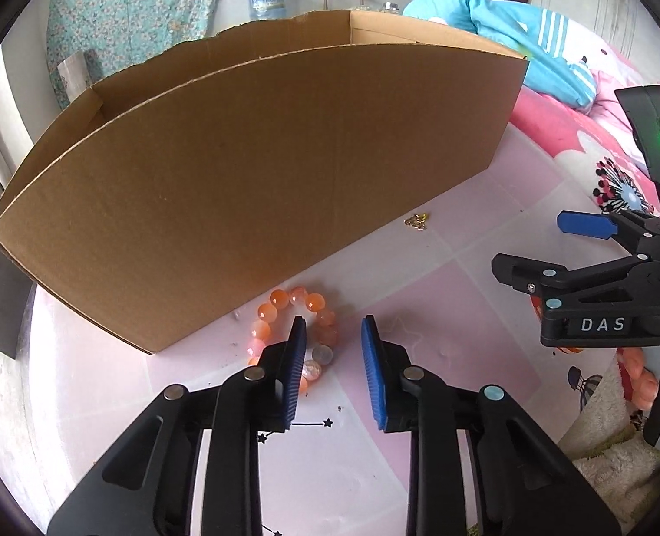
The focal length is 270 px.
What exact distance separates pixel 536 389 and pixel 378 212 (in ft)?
0.464

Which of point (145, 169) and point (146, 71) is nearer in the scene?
point (145, 169)

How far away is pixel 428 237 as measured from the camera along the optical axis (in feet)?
0.531

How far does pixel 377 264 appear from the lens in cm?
15.2

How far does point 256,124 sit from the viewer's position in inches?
2.62

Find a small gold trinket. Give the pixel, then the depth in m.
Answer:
(417, 221), 0.168 m

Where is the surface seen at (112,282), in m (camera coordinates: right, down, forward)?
(-0.080, 0.006, 0.074)

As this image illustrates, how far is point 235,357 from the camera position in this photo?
12.4cm

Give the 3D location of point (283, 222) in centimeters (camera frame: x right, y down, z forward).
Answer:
(-1.9, -1.9, 10.8)

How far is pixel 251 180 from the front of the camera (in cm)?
8.3

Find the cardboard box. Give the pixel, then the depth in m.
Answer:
(246,178), 0.081 m

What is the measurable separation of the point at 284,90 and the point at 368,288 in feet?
0.352

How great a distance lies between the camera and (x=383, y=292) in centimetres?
14.2

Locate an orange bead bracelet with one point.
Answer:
[274, 306]

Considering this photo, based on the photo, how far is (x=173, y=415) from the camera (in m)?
0.058

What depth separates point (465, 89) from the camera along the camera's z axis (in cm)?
10.0

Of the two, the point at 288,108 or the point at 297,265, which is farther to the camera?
the point at 297,265

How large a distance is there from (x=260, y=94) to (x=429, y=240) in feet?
0.438

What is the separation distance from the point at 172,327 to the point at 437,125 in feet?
0.552

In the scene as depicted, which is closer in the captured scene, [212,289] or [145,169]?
[145,169]
